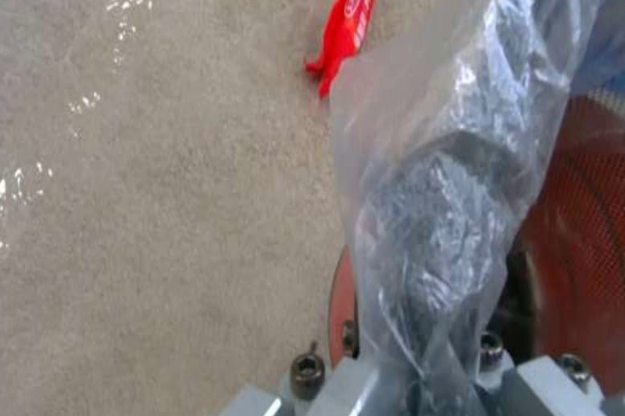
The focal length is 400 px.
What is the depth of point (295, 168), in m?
0.459
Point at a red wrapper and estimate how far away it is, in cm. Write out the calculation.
Location: (348, 17)
Endpoints: (327, 18), (365, 35)
Size in the image = sqrt((365 - 327)**2 + (35 - 18)**2) = 42 px
Real size ~ 4.9 cm
Distance from the camera = focal length * real size / size in the image = 400 * 4.9 / 42 = 46.7 cm
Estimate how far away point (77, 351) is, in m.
0.332
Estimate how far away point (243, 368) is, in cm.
38.8
